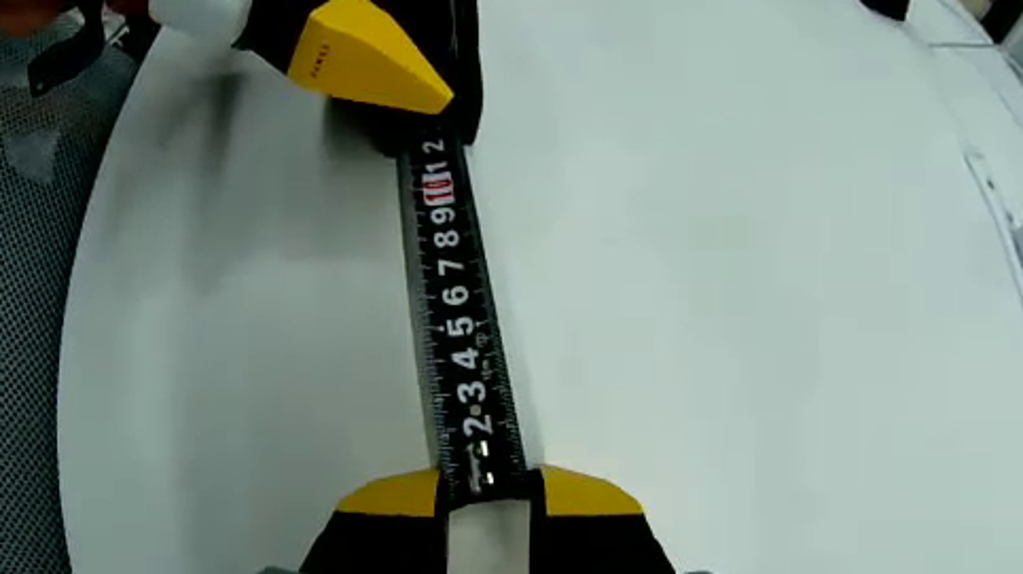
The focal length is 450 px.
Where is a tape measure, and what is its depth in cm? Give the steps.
Position in the image: (464, 369)
Edge pixels: (413, 324), (494, 308)
Span in the image = sqrt((494 - 413)^2 + (324 - 308)^2) = 83 px
Real span: about 2.3 cm
Depth = focal length * real span / span in the image = 450 * 2.3 / 83 = 12.5 cm
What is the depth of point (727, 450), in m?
0.126
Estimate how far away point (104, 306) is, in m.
0.152
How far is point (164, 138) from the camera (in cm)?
19.2
